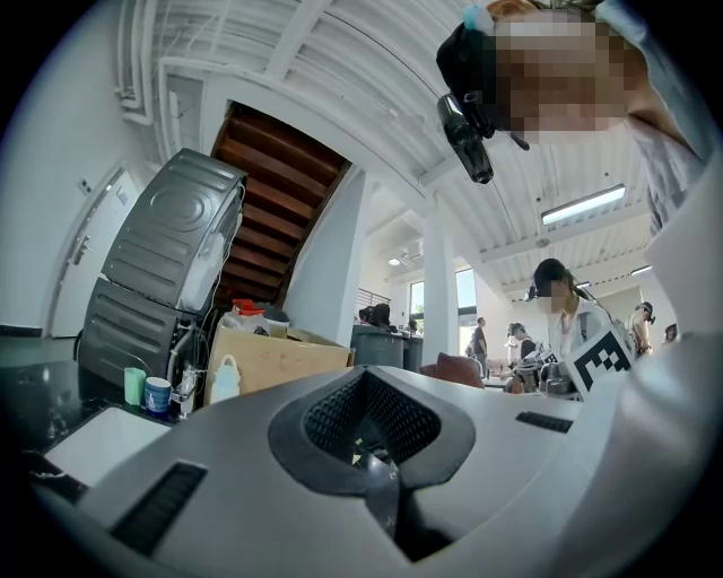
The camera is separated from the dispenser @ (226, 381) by 0.4 metres.
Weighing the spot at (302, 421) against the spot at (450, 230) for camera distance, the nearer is the spot at (302, 421).
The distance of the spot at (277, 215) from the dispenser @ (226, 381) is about 1.9 metres.
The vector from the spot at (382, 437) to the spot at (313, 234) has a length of 2.4 metres.
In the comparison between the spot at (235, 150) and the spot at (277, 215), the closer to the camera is the spot at (235, 150).
